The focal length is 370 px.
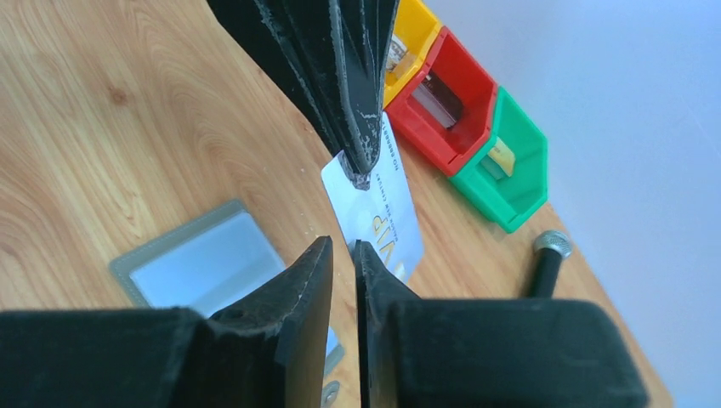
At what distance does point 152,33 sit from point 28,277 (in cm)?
22.3

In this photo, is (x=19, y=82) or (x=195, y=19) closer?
(x=19, y=82)

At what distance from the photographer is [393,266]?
174 mm

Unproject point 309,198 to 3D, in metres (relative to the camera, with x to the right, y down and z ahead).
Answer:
(-0.046, -0.003, 0.351)

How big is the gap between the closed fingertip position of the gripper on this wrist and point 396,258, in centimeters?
3.8

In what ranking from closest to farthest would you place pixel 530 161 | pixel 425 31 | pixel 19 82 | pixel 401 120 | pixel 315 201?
pixel 19 82 → pixel 315 201 → pixel 401 120 → pixel 425 31 → pixel 530 161

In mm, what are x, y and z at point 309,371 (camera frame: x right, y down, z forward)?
(-13, 45, 96)

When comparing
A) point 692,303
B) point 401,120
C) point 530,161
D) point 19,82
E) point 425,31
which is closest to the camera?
point 19,82

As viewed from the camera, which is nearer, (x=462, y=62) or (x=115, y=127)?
(x=115, y=127)

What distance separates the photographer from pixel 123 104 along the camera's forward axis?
280 mm

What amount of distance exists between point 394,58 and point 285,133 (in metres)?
0.227

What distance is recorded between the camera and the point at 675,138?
0.529 metres

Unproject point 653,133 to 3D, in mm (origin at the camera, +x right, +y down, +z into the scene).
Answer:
(447, -103, 544)

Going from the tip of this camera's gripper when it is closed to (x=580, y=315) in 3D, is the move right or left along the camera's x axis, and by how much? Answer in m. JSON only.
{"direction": "right", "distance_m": 0.026}

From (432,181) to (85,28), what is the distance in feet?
1.267

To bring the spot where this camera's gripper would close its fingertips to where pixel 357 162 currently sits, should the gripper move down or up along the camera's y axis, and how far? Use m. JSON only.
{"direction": "up", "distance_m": 0.033}

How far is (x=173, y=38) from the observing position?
0.331 meters

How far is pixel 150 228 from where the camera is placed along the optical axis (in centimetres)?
25.7

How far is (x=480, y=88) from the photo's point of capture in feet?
1.772

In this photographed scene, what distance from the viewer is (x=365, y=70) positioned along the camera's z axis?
0.136 meters

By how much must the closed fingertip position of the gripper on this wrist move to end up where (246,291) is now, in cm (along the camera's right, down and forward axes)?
(-7.5, 4.8, 12.1)

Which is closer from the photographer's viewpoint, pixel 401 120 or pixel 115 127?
pixel 115 127

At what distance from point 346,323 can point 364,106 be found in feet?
0.771

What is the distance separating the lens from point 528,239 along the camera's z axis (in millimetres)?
573

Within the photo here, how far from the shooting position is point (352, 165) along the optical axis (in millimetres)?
141

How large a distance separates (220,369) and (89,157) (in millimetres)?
272

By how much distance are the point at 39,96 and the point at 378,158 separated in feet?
0.838
